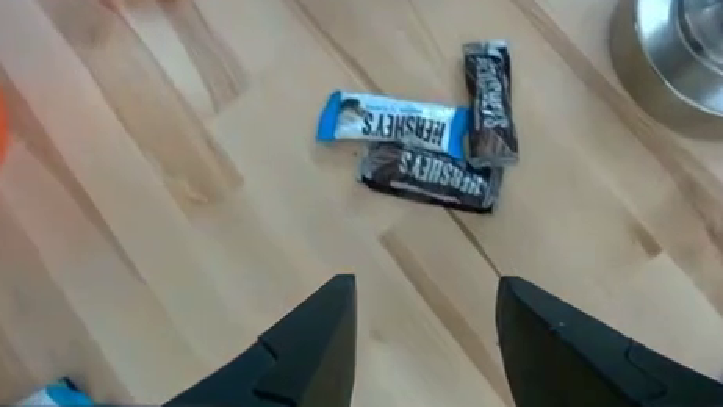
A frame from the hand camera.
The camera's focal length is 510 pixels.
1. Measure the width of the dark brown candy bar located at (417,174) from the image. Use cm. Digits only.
2.8
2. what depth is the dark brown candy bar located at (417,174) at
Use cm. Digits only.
30.4
